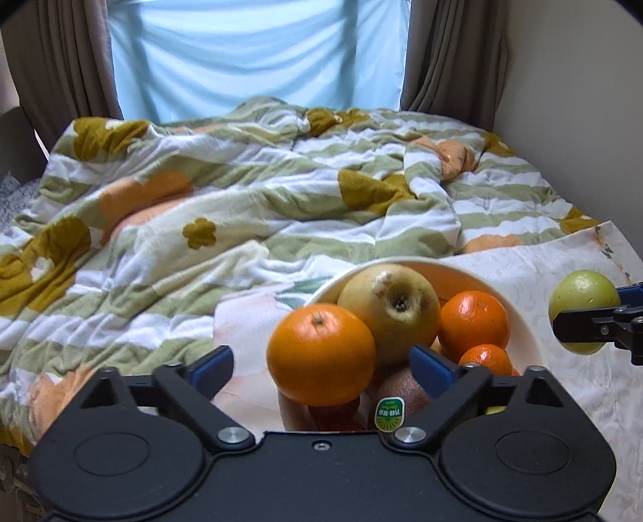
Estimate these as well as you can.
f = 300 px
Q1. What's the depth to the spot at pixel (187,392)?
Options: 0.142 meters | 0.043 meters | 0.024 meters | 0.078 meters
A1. 0.078 meters

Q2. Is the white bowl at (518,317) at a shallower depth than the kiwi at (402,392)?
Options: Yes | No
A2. No

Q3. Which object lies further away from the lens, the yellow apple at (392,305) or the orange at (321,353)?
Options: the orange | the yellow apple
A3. the yellow apple

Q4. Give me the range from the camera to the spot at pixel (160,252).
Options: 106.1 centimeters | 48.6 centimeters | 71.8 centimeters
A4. 48.6 centimeters

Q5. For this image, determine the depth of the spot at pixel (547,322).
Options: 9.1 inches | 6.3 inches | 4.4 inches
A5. 9.1 inches

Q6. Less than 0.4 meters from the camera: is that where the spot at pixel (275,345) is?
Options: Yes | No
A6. Yes

